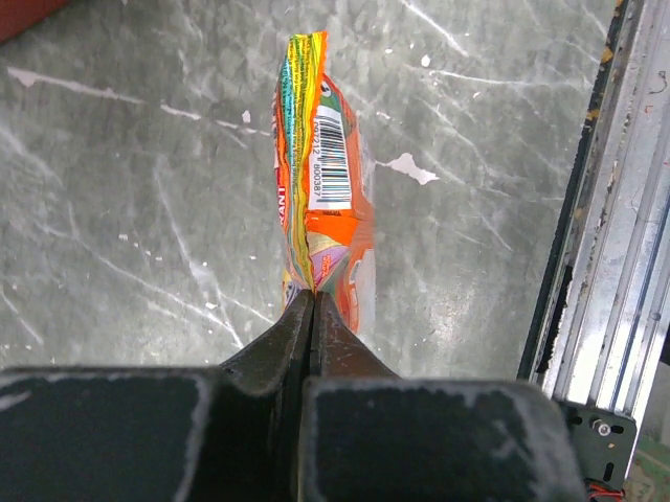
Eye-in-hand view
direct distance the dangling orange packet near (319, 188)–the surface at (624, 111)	12 in
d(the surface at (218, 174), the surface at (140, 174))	2 in
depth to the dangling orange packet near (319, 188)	6 in
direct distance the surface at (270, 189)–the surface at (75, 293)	7 in
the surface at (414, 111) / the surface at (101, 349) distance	12 in
